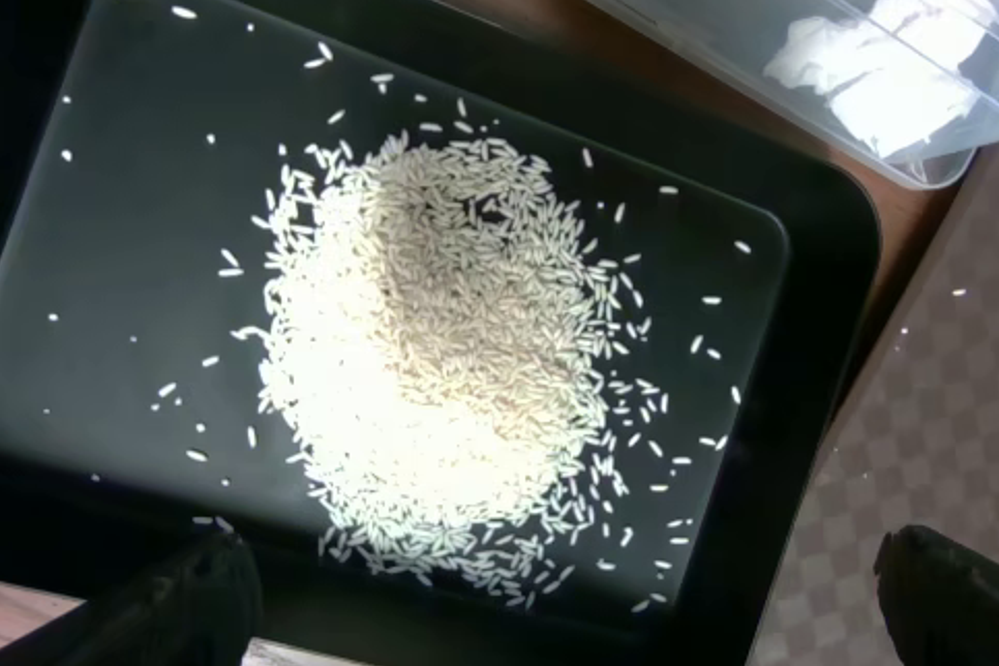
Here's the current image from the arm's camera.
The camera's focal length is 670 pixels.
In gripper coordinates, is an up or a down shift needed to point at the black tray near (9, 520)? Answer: down
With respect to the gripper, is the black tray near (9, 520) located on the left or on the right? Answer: left
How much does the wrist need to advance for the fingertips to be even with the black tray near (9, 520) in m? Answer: 0.083 m
